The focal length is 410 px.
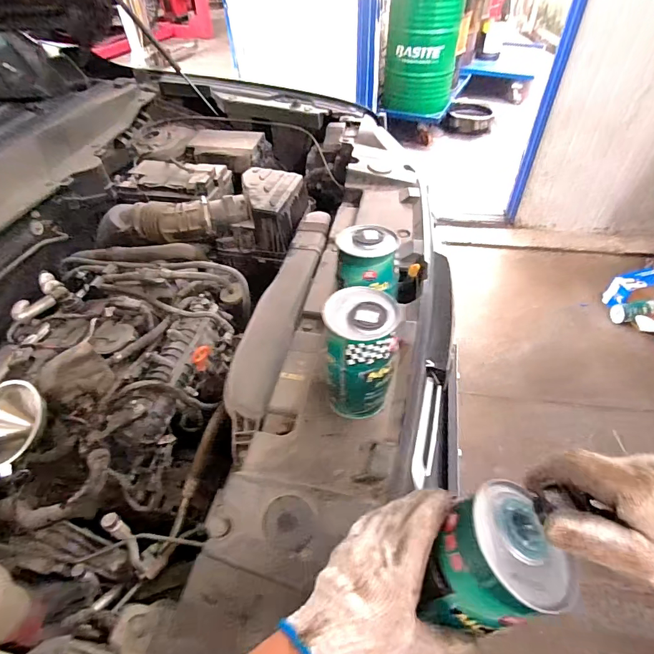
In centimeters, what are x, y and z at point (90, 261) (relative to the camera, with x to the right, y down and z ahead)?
(-55.2, -15.4, 95.4)

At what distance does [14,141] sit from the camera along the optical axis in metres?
0.93

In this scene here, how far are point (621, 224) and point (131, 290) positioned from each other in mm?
2546

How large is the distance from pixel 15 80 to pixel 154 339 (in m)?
1.07

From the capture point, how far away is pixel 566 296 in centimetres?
210.4

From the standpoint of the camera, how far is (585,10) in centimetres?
178.4

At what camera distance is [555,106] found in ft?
6.67

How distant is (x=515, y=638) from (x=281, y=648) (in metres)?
1.17

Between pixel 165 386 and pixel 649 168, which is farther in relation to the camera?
pixel 649 168

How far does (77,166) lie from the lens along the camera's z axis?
97.7 centimetres

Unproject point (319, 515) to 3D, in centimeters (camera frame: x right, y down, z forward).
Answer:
(-0.8, 22.2, 48.1)

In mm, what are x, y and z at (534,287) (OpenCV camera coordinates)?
(1099, -207, 2167)

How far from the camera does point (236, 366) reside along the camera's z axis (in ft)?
2.36

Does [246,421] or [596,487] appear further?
[246,421]

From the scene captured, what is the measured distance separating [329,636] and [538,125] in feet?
8.12

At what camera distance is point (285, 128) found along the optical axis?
126.2 centimetres

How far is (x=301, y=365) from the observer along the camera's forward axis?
2.238 feet

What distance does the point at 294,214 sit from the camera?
1048 mm

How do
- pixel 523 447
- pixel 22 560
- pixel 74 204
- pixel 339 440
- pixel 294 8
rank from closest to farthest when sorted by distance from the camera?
1. pixel 339 440
2. pixel 22 560
3. pixel 74 204
4. pixel 523 447
5. pixel 294 8

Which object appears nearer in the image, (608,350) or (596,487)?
(596,487)

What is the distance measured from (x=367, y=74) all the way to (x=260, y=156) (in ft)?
3.93

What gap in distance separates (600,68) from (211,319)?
218.5 cm

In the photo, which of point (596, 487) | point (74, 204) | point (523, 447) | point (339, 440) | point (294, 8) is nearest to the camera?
point (596, 487)
